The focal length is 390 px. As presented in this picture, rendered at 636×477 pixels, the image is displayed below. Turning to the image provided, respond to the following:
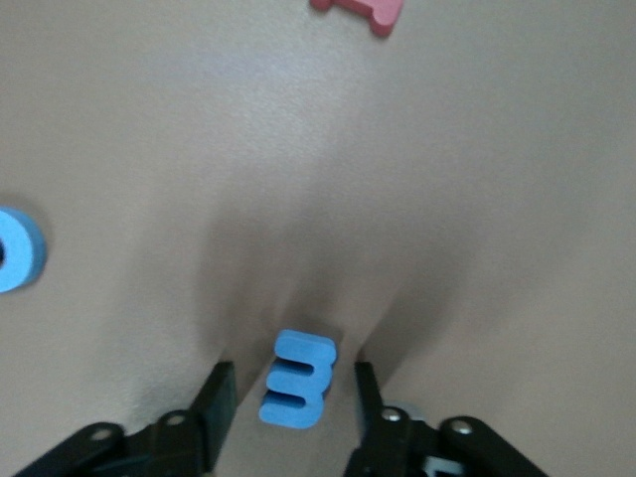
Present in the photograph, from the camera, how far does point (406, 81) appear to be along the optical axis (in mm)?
139

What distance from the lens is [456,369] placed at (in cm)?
15.6

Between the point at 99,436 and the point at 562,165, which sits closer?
the point at 99,436

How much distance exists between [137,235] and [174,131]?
0.04 meters

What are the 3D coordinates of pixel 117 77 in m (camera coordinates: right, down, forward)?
(-0.072, -0.058, 0.135)

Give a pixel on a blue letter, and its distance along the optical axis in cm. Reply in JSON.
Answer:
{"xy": [299, 380], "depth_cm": 14.7}

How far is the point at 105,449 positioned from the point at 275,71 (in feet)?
0.42

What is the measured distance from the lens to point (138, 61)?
0.14m

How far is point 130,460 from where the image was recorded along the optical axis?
103 mm

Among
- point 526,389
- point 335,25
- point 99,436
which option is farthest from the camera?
point 526,389

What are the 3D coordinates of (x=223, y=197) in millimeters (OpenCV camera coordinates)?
(-36, -16, 142)

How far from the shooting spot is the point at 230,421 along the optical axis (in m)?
0.15

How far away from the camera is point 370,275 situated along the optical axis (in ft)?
0.49

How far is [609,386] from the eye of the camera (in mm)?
160

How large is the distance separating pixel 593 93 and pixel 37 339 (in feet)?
0.76

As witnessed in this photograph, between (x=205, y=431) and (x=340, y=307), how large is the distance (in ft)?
0.21

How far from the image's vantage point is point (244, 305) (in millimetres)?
149

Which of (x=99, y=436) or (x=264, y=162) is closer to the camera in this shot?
(x=99, y=436)
